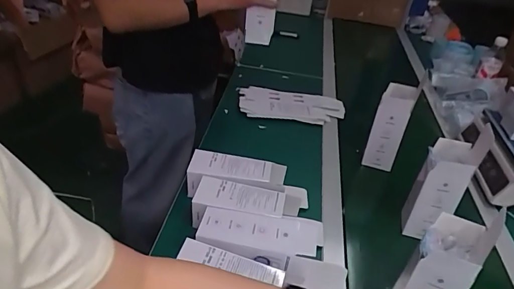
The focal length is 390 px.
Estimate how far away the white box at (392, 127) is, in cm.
91.6
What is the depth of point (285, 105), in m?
1.117
